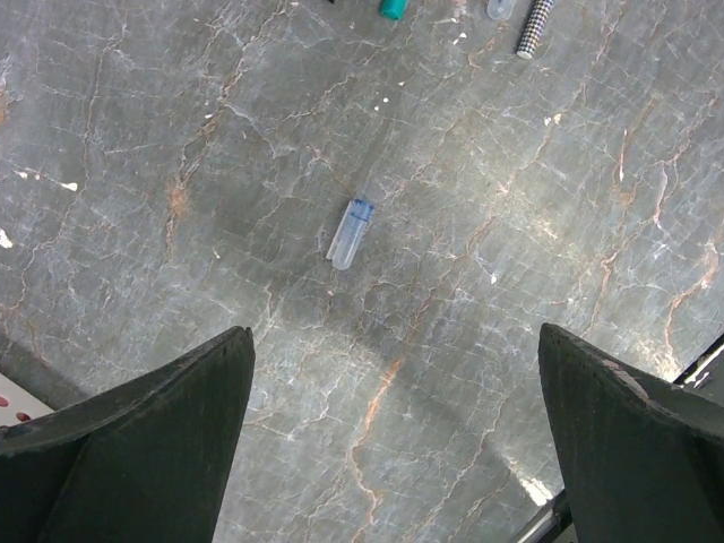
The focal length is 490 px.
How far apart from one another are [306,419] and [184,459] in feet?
0.74

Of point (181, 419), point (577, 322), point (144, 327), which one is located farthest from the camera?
point (577, 322)

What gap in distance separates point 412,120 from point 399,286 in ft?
0.34

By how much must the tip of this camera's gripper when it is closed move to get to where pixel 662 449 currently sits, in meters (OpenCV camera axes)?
(0.038, 0.009, -0.075)

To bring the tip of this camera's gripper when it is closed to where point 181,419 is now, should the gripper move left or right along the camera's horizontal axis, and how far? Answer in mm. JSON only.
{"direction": "left", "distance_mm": 46}

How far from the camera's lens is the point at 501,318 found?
32.3cm

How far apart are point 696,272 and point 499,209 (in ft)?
0.52

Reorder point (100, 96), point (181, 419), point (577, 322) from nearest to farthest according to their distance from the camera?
1. point (181, 419)
2. point (100, 96)
3. point (577, 322)

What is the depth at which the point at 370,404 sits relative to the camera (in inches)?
12.81

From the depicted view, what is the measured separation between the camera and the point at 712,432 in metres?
0.07

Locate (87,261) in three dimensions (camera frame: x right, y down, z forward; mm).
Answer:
(-157, -6, 293)

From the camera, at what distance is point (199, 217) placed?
11.58 inches

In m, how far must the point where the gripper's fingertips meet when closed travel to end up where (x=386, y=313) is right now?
0.17

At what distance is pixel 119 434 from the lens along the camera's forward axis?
8.0 centimetres

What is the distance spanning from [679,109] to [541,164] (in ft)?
0.34

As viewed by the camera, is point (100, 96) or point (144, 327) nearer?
point (100, 96)

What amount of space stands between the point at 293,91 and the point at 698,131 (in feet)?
0.88

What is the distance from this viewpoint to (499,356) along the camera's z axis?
1.076 feet

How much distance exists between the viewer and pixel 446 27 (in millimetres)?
287

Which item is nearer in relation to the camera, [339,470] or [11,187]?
[11,187]

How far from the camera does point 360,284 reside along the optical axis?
1.018ft

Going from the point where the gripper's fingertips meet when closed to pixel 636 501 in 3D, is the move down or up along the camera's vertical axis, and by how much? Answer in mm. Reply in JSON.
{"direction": "down", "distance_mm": 22}

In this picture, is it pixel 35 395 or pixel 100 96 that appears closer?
pixel 100 96

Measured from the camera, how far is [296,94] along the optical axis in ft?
0.94

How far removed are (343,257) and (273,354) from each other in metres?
0.08

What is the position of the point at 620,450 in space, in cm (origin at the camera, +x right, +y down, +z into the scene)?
(4.9, 3.4, 8.8)

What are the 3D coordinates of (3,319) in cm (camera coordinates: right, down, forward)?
(-20.4, 2.8, 29.5)
